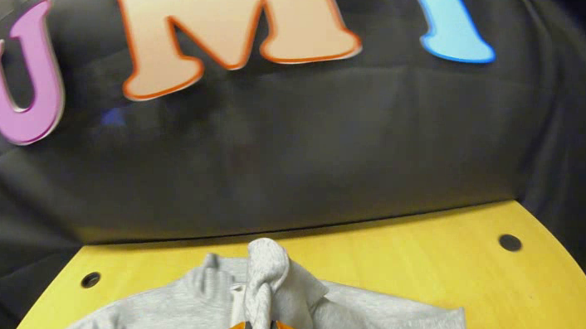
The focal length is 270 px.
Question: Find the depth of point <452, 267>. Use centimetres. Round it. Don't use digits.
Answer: thirty-two centimetres

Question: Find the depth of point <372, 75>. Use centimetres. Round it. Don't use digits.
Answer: thirty-nine centimetres

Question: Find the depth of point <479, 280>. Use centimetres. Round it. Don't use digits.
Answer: twenty-nine centimetres

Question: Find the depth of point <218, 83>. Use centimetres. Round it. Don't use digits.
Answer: thirty-eight centimetres

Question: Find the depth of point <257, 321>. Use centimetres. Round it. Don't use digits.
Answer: twelve centimetres

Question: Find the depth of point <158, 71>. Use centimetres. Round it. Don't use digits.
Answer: thirty-six centimetres

